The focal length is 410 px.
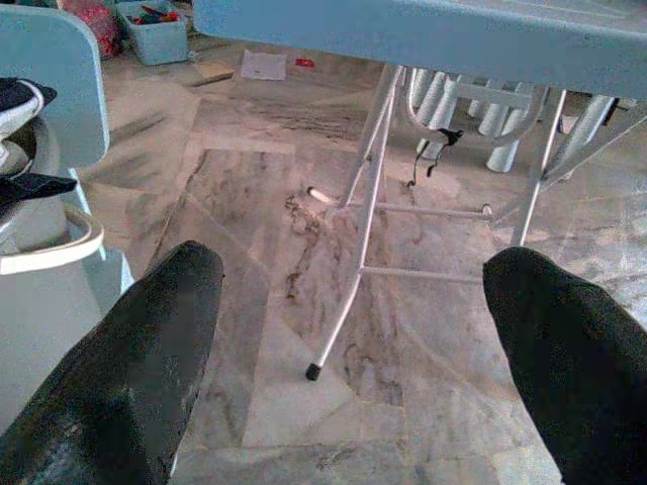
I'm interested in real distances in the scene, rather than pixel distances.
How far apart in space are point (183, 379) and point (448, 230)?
4.038ft

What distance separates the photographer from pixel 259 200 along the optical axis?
4.090 ft

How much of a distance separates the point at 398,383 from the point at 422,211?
1.797ft

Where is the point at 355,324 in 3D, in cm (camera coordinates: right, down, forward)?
(7.6, 20.8, 98.1)

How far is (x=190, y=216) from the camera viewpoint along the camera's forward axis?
3.840 ft

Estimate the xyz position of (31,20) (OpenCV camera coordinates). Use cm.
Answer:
(-32.0, -23.8, 45.0)

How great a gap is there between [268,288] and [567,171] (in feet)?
2.307

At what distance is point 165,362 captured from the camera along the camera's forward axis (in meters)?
0.067

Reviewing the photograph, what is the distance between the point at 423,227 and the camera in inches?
48.51

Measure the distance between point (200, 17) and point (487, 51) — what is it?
19.0 centimetres

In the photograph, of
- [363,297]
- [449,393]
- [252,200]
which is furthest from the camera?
[252,200]

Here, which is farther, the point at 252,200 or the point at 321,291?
the point at 252,200

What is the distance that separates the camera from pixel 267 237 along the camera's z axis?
114.2cm

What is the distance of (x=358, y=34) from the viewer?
26.6 centimetres

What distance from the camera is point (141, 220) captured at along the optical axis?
1.139 m

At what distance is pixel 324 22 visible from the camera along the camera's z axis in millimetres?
261

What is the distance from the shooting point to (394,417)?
2.767 feet

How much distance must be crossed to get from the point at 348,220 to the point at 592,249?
0.763 metres

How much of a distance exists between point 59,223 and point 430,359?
79.0cm

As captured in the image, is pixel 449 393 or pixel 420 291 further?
pixel 420 291

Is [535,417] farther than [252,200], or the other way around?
[252,200]

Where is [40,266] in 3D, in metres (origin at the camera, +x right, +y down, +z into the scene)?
(-0.231, 0.023, 0.333)

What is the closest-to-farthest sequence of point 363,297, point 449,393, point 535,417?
point 535,417 < point 449,393 < point 363,297
